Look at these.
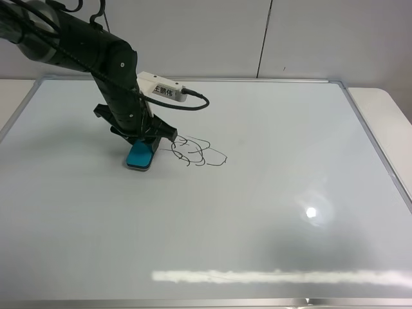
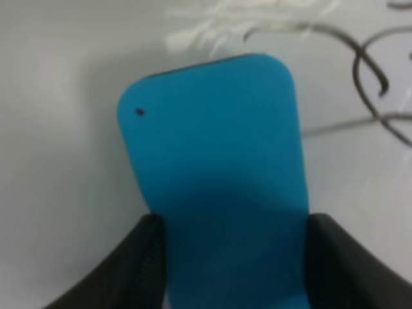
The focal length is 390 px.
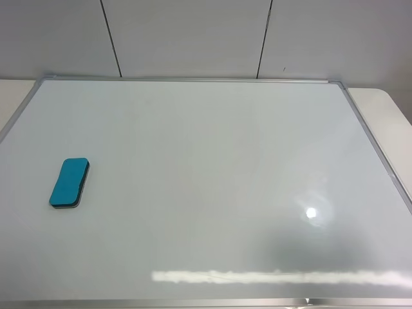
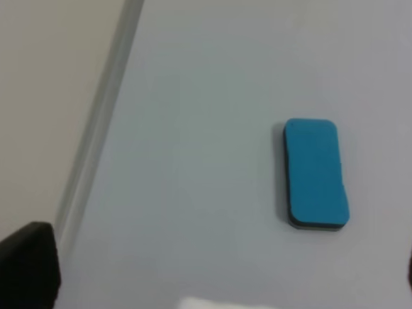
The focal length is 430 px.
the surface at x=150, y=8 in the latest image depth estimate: 20 inches.
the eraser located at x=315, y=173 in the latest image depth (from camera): 15 inches.
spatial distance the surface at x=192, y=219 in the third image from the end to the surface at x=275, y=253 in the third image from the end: 1 inch.
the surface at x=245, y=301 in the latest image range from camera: 14 inches.
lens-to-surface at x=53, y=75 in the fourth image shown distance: 18 inches.
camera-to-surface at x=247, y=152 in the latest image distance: 16 inches.
